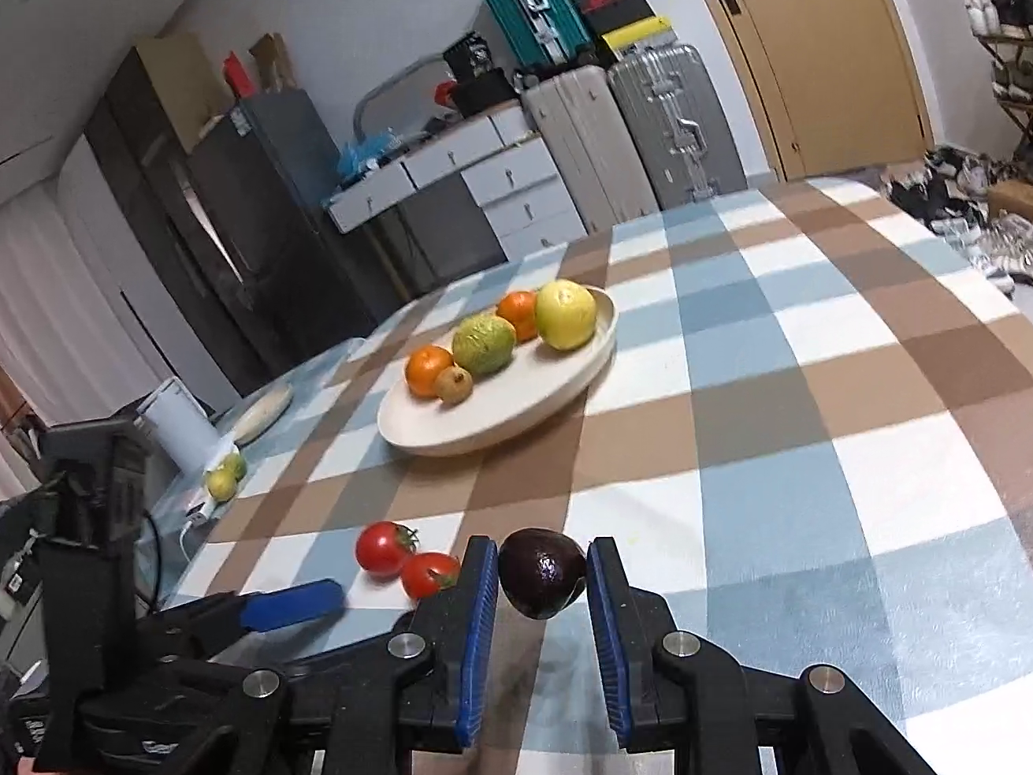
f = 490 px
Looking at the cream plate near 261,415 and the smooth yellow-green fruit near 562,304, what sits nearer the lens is the smooth yellow-green fruit.
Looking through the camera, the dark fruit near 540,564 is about 12 cm away.
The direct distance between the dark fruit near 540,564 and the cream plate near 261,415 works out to 103 cm.
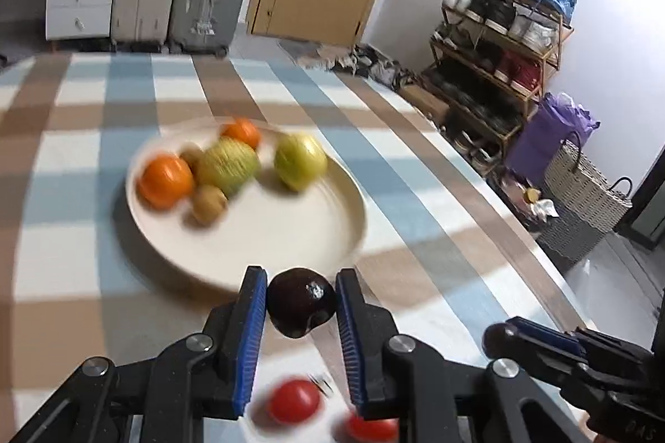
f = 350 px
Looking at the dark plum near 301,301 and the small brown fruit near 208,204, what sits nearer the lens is the dark plum.
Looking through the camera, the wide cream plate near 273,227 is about 28 cm away.
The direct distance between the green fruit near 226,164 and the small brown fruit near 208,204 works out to 4 cm.
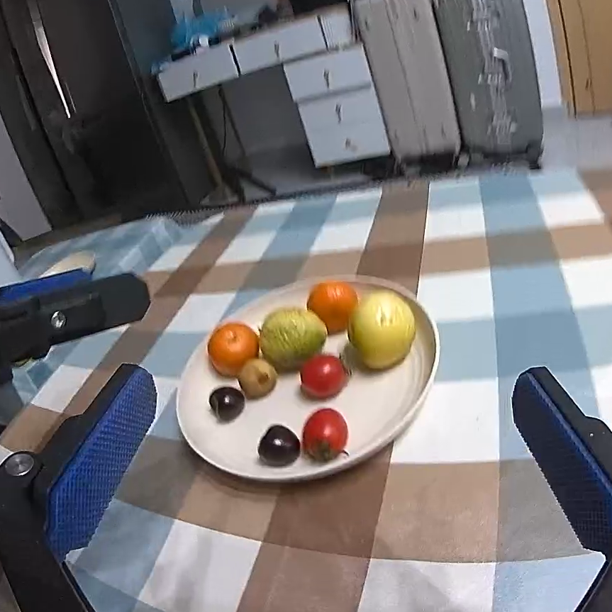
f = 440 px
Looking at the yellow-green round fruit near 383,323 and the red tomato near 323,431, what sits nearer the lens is the red tomato.
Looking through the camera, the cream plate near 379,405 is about 28 cm away.
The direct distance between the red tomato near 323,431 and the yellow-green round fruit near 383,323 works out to 8 cm.
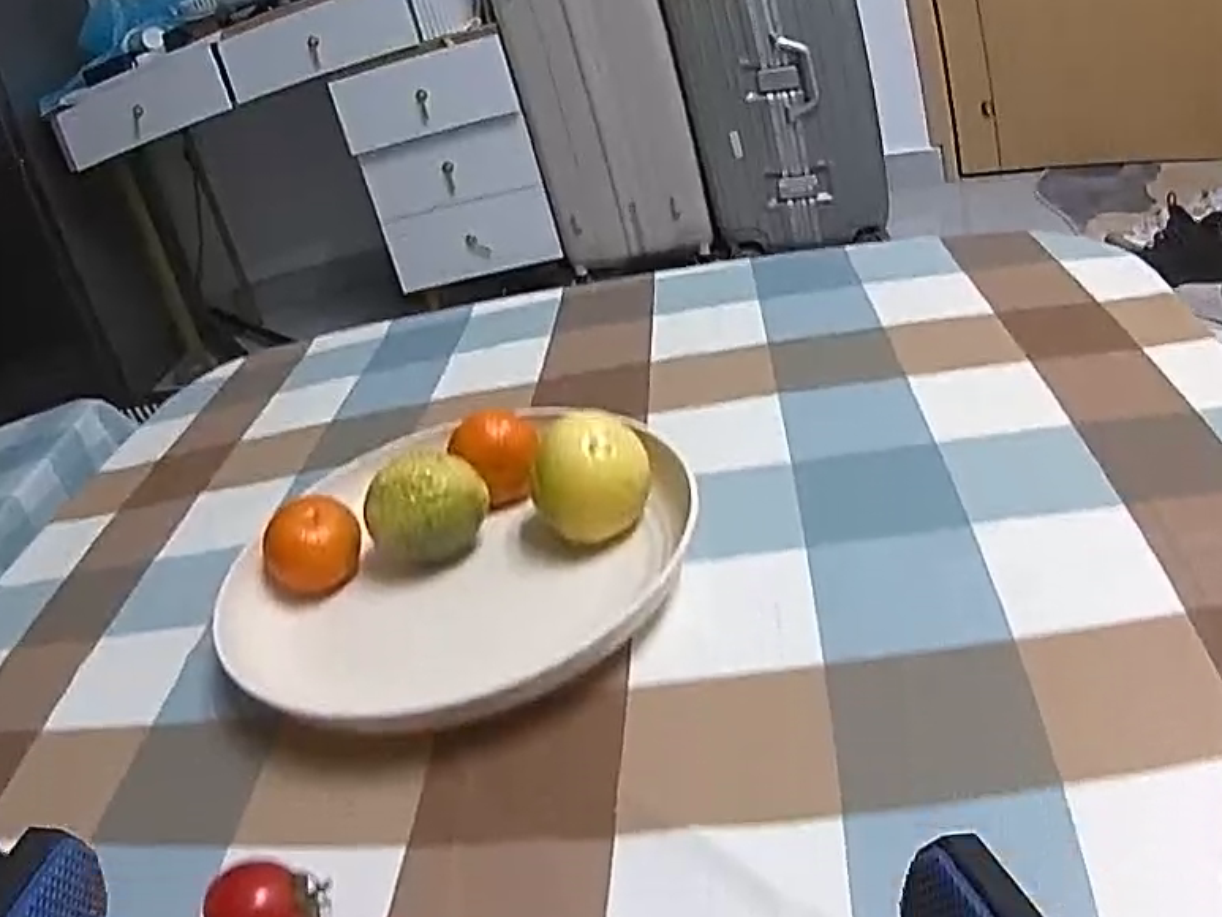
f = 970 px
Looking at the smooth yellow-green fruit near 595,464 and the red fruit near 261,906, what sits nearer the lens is the red fruit.
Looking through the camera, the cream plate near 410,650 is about 37 cm away.
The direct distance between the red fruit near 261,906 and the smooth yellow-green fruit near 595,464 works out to 20 cm.
